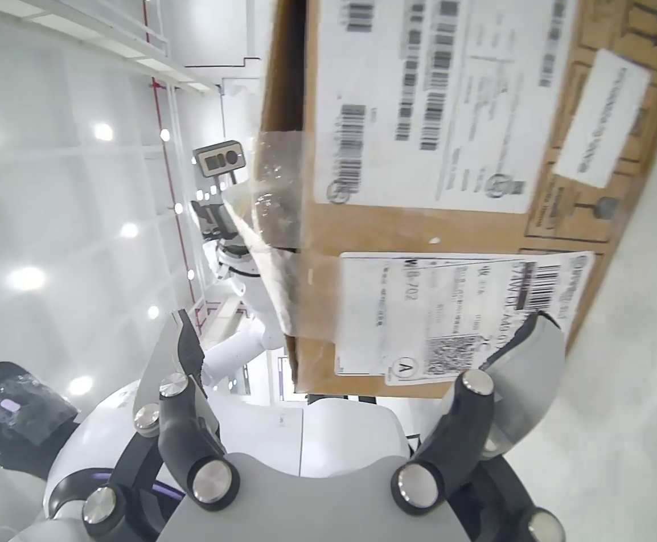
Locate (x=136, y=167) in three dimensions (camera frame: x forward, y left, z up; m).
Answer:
(4.124, 2.961, 1.562)

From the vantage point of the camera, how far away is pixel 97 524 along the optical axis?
0.06 m

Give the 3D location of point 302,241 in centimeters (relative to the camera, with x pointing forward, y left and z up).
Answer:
(13.2, 1.3, 1.2)

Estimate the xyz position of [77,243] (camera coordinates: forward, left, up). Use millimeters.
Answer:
(3244, 3123, 328)

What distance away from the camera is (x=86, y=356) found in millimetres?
3337

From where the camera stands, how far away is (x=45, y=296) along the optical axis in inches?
113.43

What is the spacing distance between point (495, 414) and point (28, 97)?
4.55 meters

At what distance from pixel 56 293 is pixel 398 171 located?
14.168ft

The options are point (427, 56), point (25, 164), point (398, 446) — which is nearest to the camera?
point (427, 56)

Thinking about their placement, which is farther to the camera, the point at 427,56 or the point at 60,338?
the point at 60,338

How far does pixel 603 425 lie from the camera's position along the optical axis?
0.452 ft

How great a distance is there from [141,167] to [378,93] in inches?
207.88

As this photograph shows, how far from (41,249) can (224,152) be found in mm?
3915

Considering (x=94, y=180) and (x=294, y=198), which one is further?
(x=94, y=180)

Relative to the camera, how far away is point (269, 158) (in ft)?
0.40

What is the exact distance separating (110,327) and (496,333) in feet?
15.84

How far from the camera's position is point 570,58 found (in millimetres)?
105

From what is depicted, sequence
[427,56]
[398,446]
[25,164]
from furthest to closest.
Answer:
[25,164] > [398,446] > [427,56]

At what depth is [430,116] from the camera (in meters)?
0.11

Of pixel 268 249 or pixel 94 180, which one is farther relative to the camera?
pixel 94 180

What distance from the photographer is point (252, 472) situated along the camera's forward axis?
57 millimetres

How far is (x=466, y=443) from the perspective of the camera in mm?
66

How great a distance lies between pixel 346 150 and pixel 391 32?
45mm
